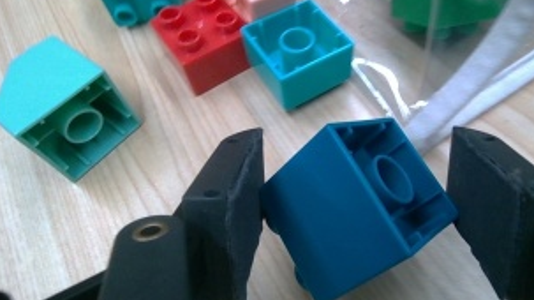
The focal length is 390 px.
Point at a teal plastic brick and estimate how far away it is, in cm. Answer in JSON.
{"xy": [62, 110], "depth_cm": 12.3}
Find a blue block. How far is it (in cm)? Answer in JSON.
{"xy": [358, 205], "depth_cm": 6.9}
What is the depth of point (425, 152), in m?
0.14
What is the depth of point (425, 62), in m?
0.17
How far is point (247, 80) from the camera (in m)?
0.16
